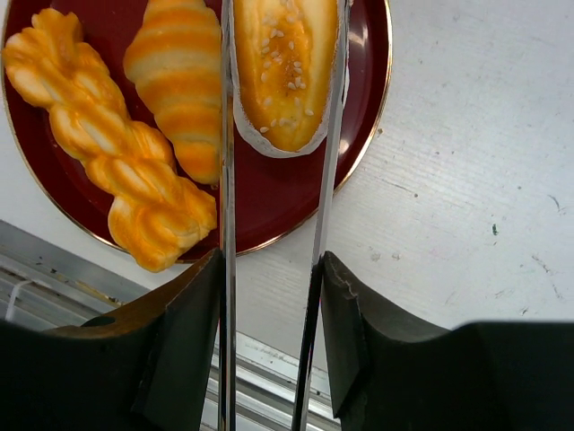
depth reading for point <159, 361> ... 2.9 in
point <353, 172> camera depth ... 10.6 in
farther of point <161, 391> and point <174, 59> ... point <174, 59>
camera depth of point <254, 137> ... 7.5 in
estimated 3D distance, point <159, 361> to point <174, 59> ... 8.3 in
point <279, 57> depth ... 6.6 in
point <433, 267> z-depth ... 10.4 in
